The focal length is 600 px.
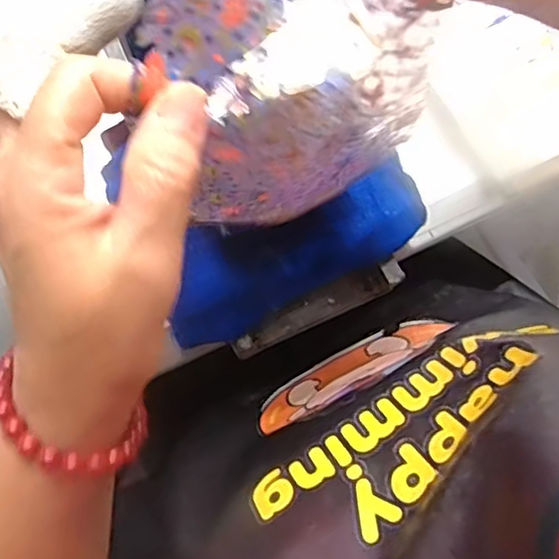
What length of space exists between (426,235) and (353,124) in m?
0.19

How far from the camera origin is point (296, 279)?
0.34 meters

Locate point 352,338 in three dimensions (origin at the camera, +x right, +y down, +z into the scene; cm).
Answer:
(4.4, 3.3, 41.2)

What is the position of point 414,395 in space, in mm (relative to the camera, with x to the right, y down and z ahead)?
(55, 45, 282)

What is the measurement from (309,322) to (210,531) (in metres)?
0.13

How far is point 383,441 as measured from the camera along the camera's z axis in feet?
0.89

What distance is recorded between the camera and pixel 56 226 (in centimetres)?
16.4

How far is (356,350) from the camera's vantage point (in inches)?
15.63

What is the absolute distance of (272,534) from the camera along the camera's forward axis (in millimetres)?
257

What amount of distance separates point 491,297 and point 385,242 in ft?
0.27

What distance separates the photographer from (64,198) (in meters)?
0.16

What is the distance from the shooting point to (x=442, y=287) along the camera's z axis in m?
0.41

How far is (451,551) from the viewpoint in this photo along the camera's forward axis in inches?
8.32

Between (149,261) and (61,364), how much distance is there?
1.73 inches

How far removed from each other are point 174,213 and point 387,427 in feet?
0.49

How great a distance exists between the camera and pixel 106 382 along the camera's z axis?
184 mm

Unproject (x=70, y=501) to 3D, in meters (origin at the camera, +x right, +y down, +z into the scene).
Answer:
(-0.070, 0.070, 0.204)
